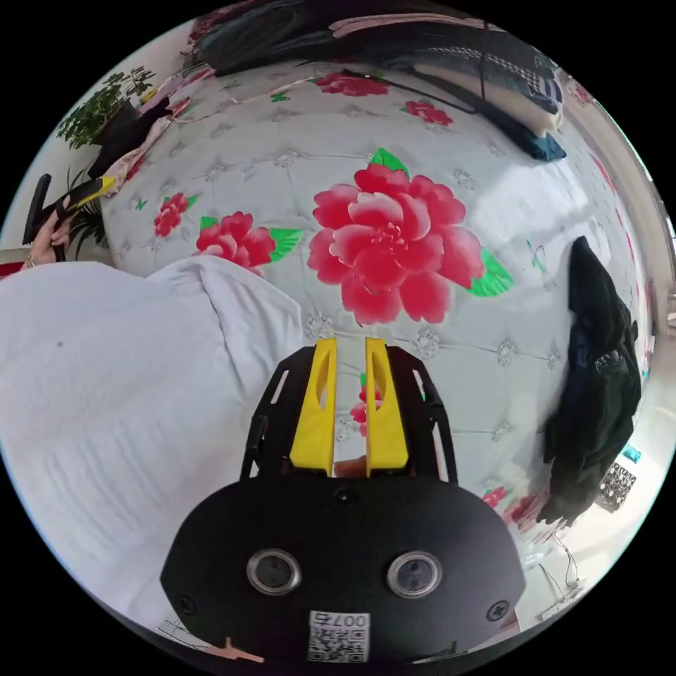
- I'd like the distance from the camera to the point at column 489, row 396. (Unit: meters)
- ~0.203 m
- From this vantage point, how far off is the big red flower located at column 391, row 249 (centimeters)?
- ~19.2 cm
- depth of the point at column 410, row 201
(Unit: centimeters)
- ~18.5 cm
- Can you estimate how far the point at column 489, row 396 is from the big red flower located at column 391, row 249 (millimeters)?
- ~217 mm
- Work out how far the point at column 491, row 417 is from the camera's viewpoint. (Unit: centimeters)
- ~20.5 cm
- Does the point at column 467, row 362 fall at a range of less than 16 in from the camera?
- yep
